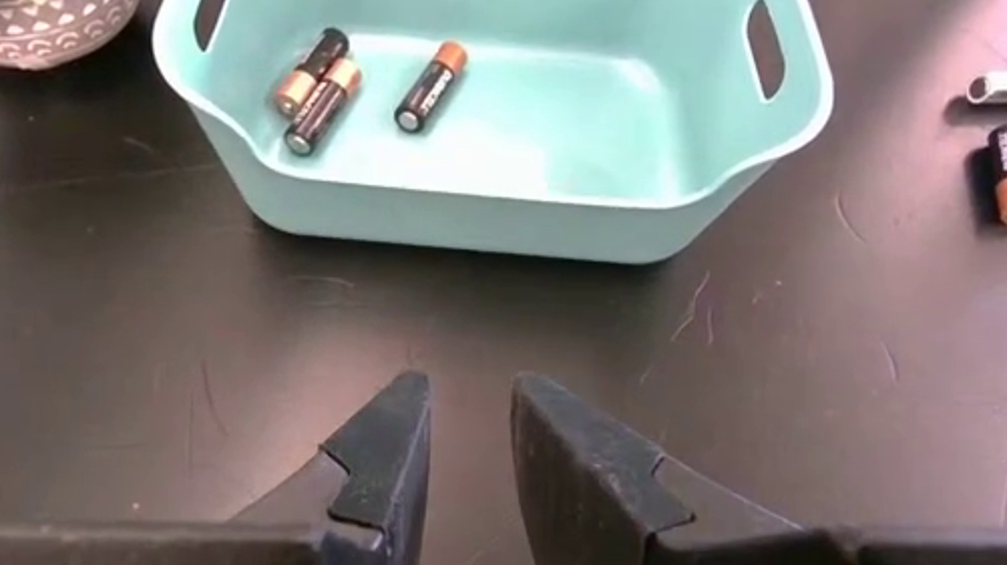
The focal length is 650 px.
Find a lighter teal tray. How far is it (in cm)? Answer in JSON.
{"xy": [610, 127], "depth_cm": 28.3}
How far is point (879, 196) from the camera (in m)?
0.271
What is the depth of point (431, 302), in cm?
24.1
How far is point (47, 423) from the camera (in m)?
0.214
